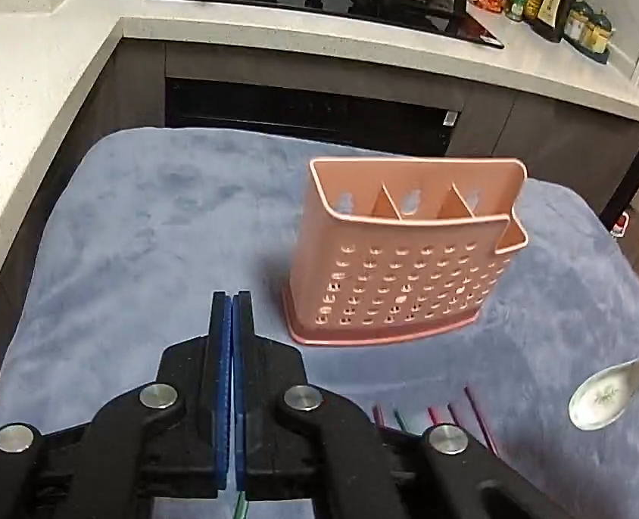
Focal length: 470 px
Operator: In terms of distance from the camera, by what margin does the spot at (18, 48) exceed the spot at (285, 442)? A rough figure will do. Use a full sentence.
Robot: The offset in depth of the spot at (18, 48) relative to the spot at (285, 442) is 44 cm.
Operator: In terms of distance from the camera, by what margin does the spot at (471, 7) exceed the spot at (453, 5)? A rough figure will do. Use a full sentence.
Robot: The offset in depth of the spot at (471, 7) relative to the spot at (453, 5) is 16 cm.
Operator: How far away does the spot at (466, 271) sit from the point where this was shot? A rough figure will do. Use a full sentence.
Robot: Looking through the camera, the spot at (466, 271) is about 35 cm away.
Operator: What distance is the spot at (453, 267) from the camera at? A rough figure will do. Use a full sentence.
Robot: The depth of the spot at (453, 267) is 34 cm.
Operator: Depth reading at the spot at (2, 219)? A rough figure will do. Use a full sentence.
Robot: The distance from the camera to the spot at (2, 219) is 33 cm.
Operator: What's the spatial distance between the spot at (285, 442) and the spot at (453, 267)? A rough figure will do. Use a full sentence.
Robot: Measured in 3D, the distance from the spot at (285, 442) to the spot at (453, 267) is 29 cm.
